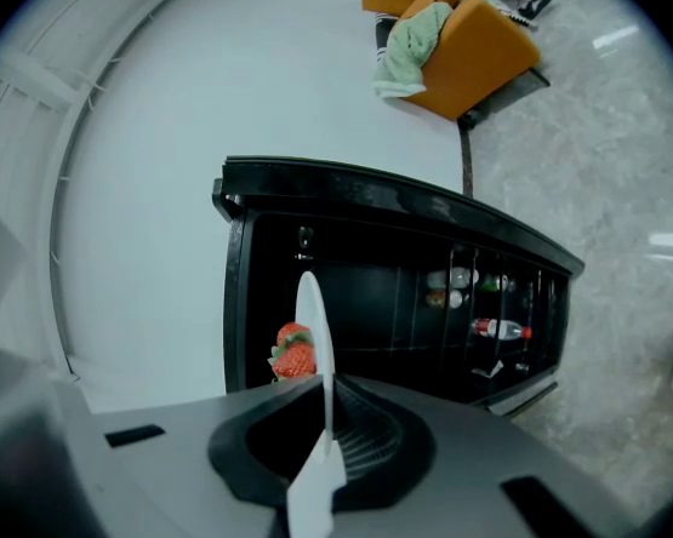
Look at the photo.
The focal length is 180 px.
What's the camera depth reading for the point at [435, 195]? That's 0.217 metres.
Of the two, the point at [468, 332] and the point at [435, 148], which is closest to the camera? The point at [468, 332], it seems.
How far away does the point at [318, 268] sit from the point where this was shot? Roughly 0.520 metres from the viewpoint.
Find the depth of the point at [165, 330]. That's 0.640 metres.
